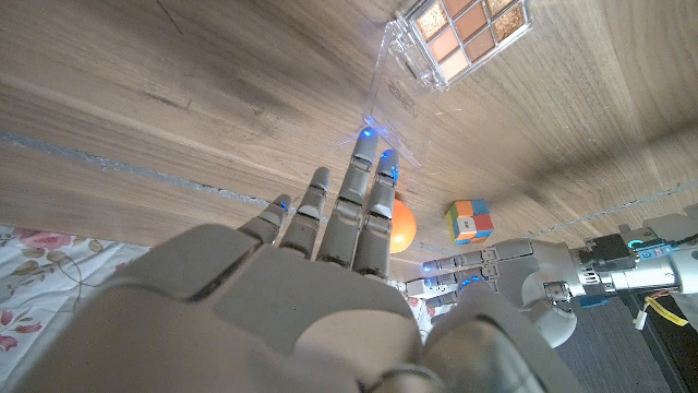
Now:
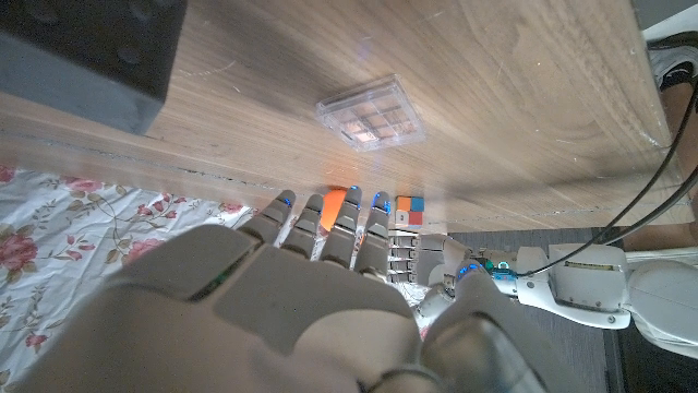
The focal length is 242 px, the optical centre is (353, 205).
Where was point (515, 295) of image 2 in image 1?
[670, 278]
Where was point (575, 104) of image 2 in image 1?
out of view
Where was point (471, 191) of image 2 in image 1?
[549, 173]
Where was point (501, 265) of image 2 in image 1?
[636, 244]
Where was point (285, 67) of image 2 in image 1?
out of view
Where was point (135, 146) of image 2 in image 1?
[142, 132]
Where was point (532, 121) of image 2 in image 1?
out of view
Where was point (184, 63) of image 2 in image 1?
out of view
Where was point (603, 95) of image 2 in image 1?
out of view
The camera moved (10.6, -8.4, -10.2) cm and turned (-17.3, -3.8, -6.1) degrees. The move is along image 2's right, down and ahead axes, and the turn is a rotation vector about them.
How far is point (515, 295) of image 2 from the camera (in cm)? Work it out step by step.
In image 1: (670, 278)
Lens distortion: small
With the camera's turn undone = (670, 278) rotated by (17.3, 3.8, 6.1) degrees = (687, 240)
Disparity in x = 687 − 515 = 172 px
Pixels from centre = 687 − 353 = 334 px
Depth = (focal length × move right − pixels from centre × move ahead) ÷ disparity = (242 × 10.6 − 334 × (-10.2)) ÷ 172 = (2565.2 − (-3406.8)) ÷ 172 = 5972 ÷ 172 = 34.7 cm
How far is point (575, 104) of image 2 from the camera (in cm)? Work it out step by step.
In image 1: out of view, so can't triangulate
Depth ≈ 17.7 cm
